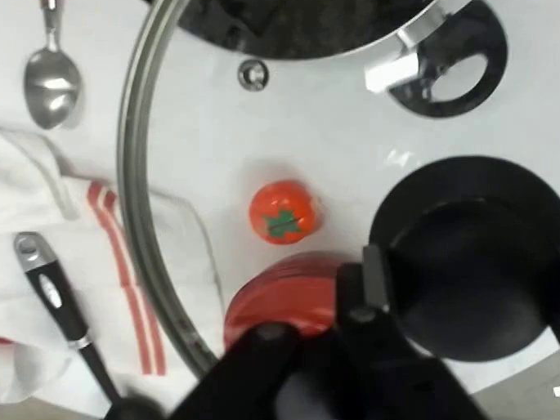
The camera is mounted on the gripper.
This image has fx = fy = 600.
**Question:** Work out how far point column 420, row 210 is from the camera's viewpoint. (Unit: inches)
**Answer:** Seen from the camera, point column 420, row 210 lies at a depth of 6.3 inches.

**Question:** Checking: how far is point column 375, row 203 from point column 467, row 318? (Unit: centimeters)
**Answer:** The vector from point column 375, row 203 to point column 467, row 318 has a length of 40.3 centimeters.

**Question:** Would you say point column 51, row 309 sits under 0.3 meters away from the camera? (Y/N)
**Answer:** N

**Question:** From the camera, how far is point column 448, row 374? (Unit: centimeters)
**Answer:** Relative to the camera, point column 448, row 374 sits at a depth of 9.8 centimeters.

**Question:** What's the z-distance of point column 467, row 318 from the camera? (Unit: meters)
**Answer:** Point column 467, row 318 sits 0.153 meters from the camera.

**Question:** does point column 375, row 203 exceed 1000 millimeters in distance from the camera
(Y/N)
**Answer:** N

